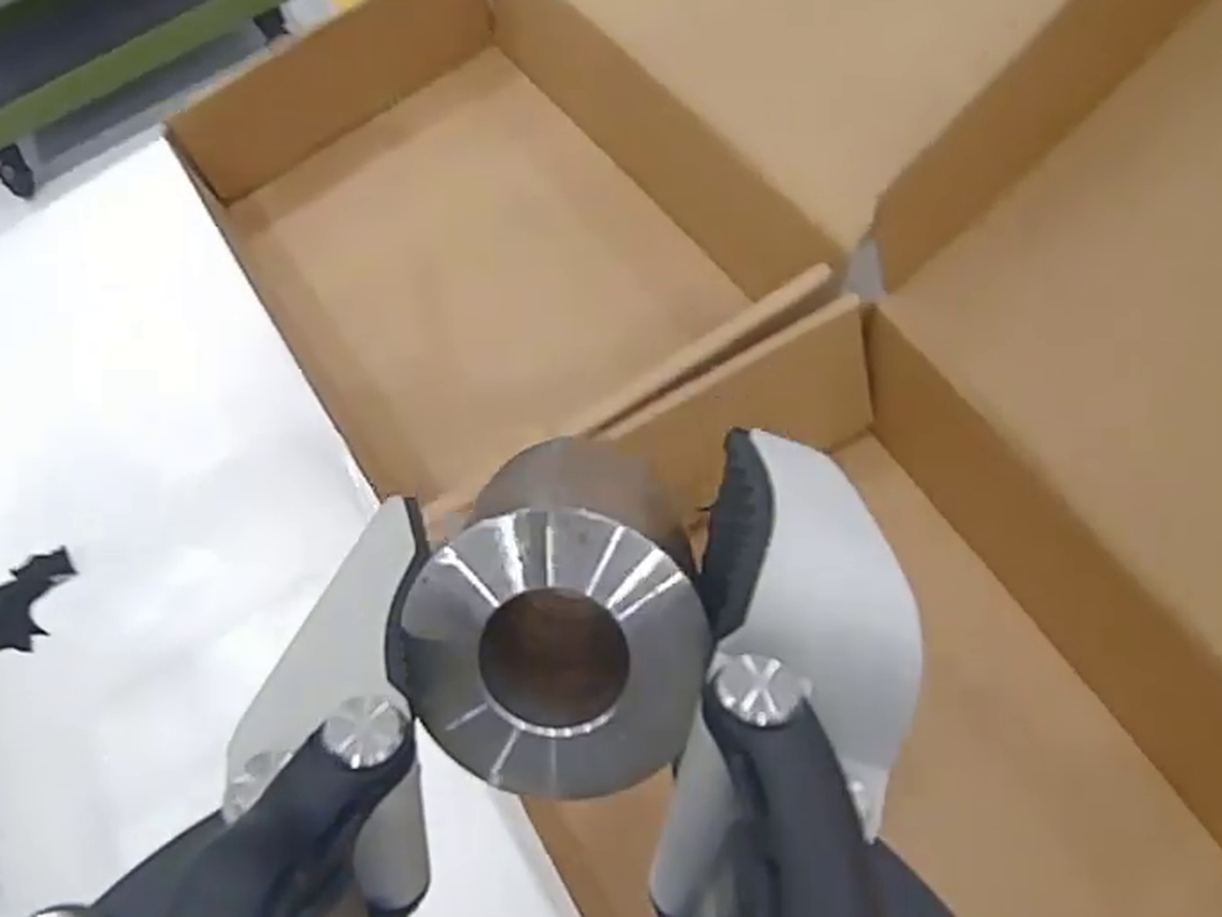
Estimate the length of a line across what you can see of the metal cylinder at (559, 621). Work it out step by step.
Real span ≈ 3.6 cm
Edge pixels: (405, 656), (696, 591)
Span in pixels = √((696 - 405)² + (656 - 591)²) = 298 px
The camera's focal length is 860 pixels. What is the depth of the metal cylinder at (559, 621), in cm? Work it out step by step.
Depth = focal length × real span / span in pixels = 860 × 3.6 / 298 = 10.4 cm
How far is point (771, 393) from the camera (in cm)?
34.1
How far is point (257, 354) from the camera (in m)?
0.480
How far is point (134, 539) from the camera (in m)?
0.447
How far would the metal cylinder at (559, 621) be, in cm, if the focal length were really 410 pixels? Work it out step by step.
Depth = focal length × real span / span in pixels = 410 × 3.6 / 298 = 5.0 cm
